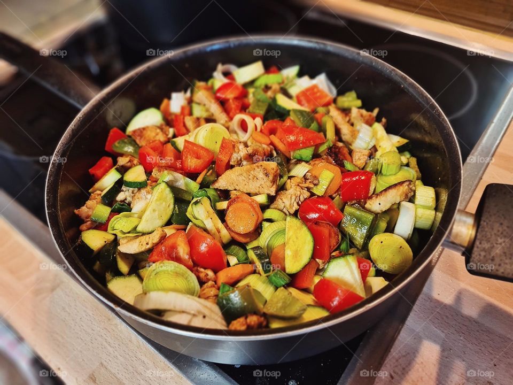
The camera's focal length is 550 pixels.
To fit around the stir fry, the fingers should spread 25.5 centimeters.
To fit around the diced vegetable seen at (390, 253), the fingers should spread 3.1 centimeters.
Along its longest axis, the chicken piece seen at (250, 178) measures 4.9 centimeters.
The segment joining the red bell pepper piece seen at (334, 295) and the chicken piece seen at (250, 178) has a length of 10.6 centimeters.
